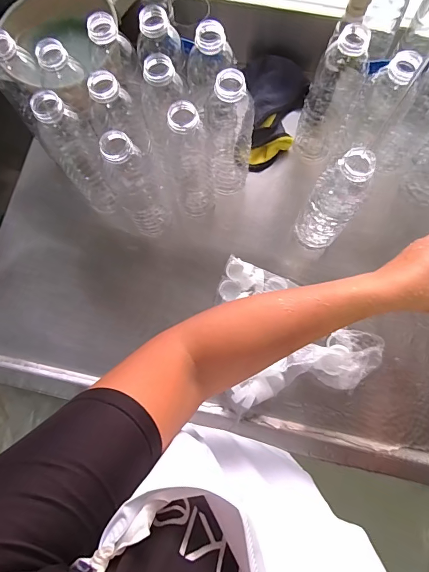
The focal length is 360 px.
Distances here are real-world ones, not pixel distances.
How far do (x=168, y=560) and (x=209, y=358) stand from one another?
0.15 m

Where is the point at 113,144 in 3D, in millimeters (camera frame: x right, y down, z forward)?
(-107, -149, 376)

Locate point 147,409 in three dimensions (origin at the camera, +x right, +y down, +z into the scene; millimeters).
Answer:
(-47, 85, 248)

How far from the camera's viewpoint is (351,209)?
1.344 ft

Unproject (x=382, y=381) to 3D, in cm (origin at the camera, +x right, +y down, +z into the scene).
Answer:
(23.6, 13.4, 50.4)

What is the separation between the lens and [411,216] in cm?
55.7

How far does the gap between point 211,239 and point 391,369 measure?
0.32 metres

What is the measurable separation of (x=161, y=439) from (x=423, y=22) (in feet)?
1.88

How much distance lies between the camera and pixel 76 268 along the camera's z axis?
55.6 centimetres

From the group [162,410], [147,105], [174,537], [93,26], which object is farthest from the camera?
[147,105]

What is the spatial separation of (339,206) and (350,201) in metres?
0.01

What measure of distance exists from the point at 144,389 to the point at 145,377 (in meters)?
0.01

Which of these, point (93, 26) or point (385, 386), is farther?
point (385, 386)

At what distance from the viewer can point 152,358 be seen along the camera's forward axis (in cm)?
29.4

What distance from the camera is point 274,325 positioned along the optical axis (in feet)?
1.08

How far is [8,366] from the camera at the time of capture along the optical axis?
1.723 ft

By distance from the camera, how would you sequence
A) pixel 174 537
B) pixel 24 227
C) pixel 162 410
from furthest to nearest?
pixel 24 227 → pixel 162 410 → pixel 174 537

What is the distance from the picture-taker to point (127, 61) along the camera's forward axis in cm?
43.4

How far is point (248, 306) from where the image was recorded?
339 millimetres

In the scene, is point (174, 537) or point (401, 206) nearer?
point (174, 537)

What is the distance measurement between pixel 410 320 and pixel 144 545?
1.553ft

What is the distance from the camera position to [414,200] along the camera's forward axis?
1.824ft

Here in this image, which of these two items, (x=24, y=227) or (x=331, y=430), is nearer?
(x=331, y=430)
